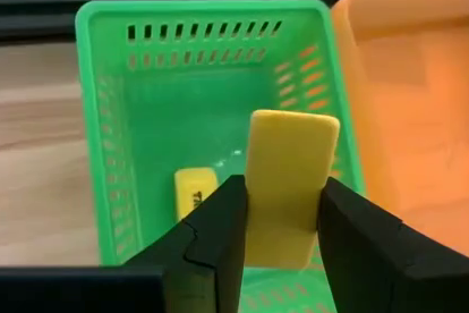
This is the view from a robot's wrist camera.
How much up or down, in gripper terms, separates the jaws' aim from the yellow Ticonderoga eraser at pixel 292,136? Just 22 mm up.
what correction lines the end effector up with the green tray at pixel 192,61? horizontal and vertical The offset is 40 mm to the left and 21 mm up.
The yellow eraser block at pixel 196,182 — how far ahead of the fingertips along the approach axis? About 74 mm along the axis.
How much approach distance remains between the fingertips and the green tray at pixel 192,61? That'd be 103 mm.
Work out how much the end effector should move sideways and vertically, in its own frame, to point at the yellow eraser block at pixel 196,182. To center the yellow eraser block at pixel 196,182 on the tool axis, the gripper moves 37 mm to the left and 36 mm down.
